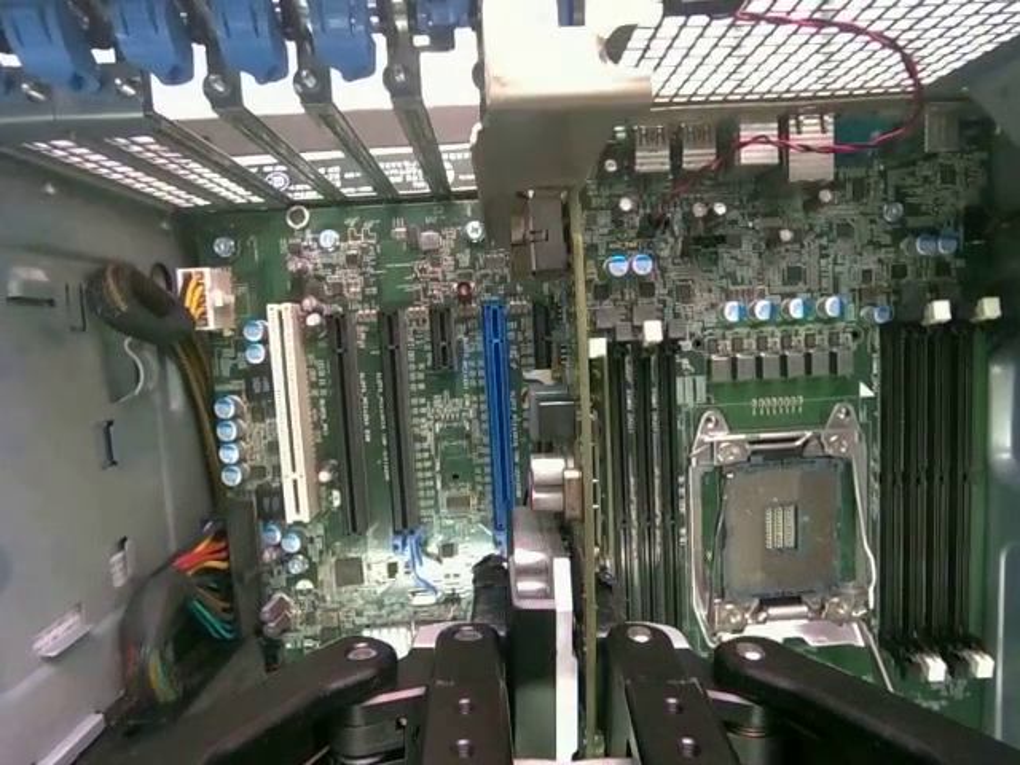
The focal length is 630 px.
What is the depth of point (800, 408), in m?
0.259
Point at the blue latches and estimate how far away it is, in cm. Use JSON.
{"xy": [254, 32], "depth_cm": 12.5}
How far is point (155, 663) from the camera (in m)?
0.193
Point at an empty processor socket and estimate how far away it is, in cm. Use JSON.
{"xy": [783, 534], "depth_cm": 26.3}
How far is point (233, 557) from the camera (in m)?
0.238
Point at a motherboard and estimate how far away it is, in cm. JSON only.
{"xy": [432, 429], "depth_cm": 25.7}
